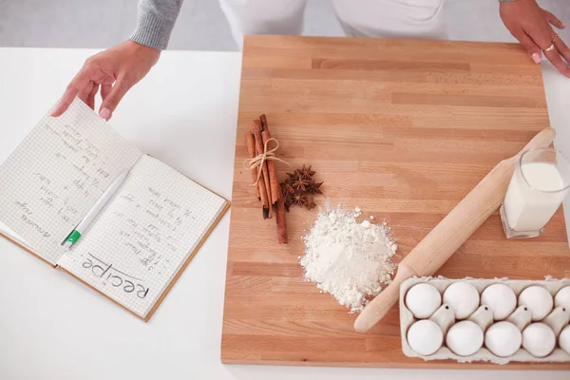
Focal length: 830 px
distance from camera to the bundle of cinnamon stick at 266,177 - 1170 millimeters
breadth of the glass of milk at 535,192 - 70 millimeters
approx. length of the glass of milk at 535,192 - 127 millimeters
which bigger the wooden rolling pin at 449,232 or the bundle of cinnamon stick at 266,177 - The wooden rolling pin
